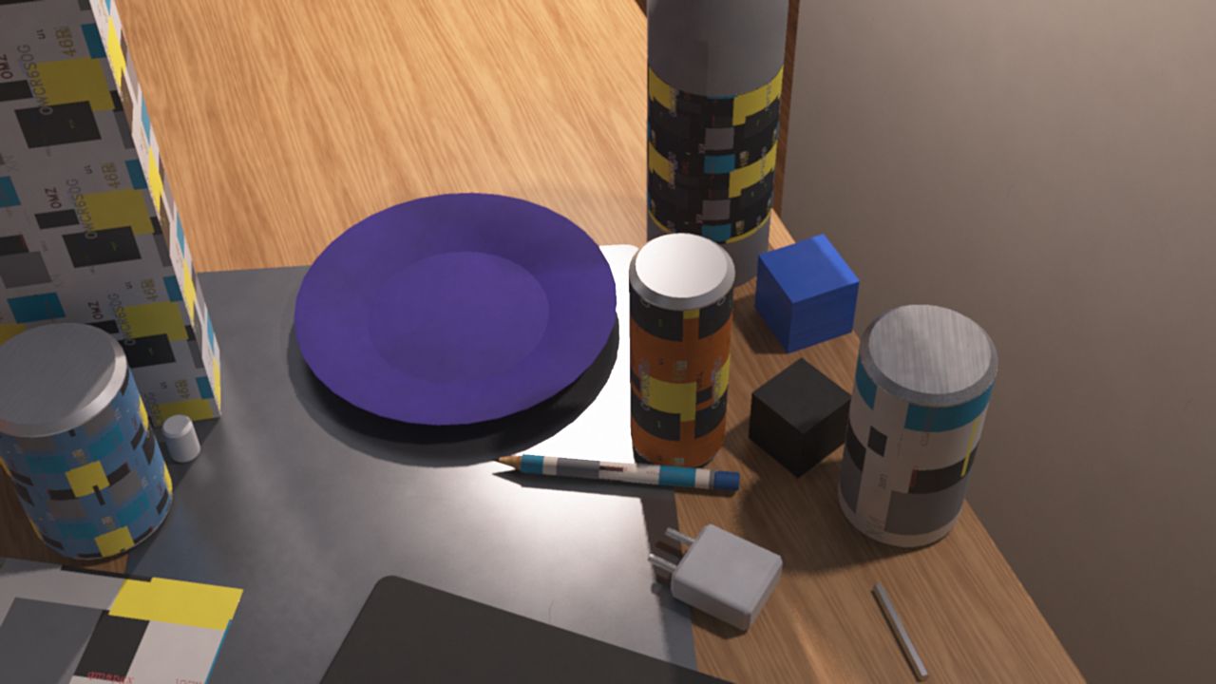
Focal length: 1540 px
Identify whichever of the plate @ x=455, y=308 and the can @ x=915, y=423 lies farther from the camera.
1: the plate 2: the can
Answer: 1
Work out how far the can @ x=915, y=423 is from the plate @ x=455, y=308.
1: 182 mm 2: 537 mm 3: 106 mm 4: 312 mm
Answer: 4
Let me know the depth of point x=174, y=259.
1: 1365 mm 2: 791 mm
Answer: 2
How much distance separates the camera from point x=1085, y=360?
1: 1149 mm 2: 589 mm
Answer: 1
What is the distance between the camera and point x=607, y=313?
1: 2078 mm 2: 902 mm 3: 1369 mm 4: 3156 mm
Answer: 2
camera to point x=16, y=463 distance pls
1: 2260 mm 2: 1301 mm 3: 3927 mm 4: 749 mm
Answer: 4
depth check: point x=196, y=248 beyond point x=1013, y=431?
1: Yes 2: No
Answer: 2
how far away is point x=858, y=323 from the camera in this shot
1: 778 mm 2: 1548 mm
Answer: 2
